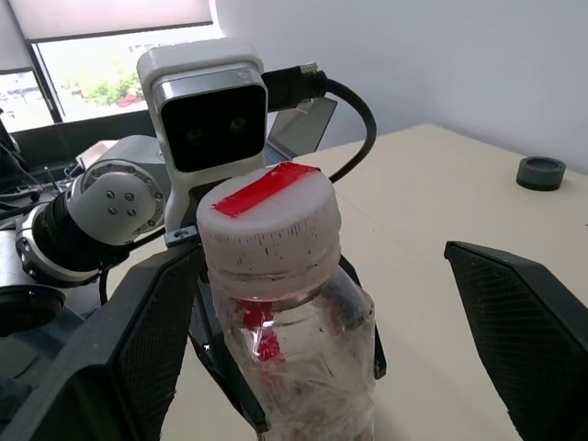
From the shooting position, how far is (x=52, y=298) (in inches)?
11.21

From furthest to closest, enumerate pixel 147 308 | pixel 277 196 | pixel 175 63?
1. pixel 175 63
2. pixel 277 196
3. pixel 147 308

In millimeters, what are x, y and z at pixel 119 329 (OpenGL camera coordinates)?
(-29, -18, -61)

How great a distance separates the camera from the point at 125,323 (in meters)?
0.062

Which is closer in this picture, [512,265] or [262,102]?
[512,265]

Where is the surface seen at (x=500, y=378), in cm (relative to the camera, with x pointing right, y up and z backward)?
(4.6, -3.5, -7.9)

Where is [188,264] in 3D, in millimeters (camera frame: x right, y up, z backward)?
(-25, -10, -88)

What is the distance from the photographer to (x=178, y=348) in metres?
0.080

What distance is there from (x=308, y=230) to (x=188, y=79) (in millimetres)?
81

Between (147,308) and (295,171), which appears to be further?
(295,171)

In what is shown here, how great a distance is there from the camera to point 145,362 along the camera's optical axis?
0.064 m

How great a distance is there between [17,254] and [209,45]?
0.782ft

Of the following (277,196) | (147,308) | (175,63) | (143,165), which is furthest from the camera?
(143,165)

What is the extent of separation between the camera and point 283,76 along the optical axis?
0.153 meters

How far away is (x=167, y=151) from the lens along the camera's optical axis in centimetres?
14.4

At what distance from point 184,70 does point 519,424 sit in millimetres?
144

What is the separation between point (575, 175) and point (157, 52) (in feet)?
2.354

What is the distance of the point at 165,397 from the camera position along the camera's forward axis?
0.072 meters

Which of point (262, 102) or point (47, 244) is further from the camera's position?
point (47, 244)

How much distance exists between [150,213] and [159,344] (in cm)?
19.3

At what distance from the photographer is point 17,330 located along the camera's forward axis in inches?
11.22

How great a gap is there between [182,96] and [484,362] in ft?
0.402

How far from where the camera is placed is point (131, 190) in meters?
0.233
